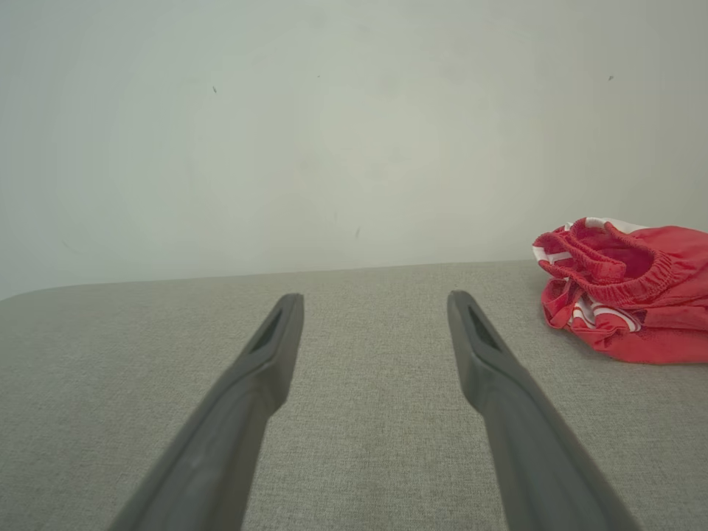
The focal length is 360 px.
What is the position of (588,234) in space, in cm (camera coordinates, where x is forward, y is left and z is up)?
(32.3, -22.2, 3.0)

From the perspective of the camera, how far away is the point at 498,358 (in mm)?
81

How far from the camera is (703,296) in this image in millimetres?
241

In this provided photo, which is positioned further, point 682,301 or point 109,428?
point 109,428

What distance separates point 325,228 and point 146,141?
332mm

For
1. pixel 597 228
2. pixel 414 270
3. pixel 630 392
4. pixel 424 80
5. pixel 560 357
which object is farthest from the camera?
pixel 424 80

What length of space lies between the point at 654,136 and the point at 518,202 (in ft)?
0.699

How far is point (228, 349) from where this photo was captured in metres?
0.339

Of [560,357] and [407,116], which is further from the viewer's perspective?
[407,116]

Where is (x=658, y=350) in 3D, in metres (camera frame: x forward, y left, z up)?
(0.242, -0.229, -0.063)

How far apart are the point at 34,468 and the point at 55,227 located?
655 millimetres

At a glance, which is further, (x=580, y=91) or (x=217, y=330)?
(x=580, y=91)

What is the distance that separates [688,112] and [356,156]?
49.6 centimetres

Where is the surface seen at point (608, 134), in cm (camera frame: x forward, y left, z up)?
(51.3, -38.1, 19.8)

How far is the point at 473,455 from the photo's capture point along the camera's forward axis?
205mm

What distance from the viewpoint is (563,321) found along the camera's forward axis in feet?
0.911

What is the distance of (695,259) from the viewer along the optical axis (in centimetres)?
24.6

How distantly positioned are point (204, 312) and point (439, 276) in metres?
0.272

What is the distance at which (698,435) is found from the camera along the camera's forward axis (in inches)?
7.39

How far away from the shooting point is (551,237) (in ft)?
1.101

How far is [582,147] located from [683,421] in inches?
17.84

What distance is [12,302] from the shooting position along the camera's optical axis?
0.574 m

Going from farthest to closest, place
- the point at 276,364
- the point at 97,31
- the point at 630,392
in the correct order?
1. the point at 97,31
2. the point at 630,392
3. the point at 276,364
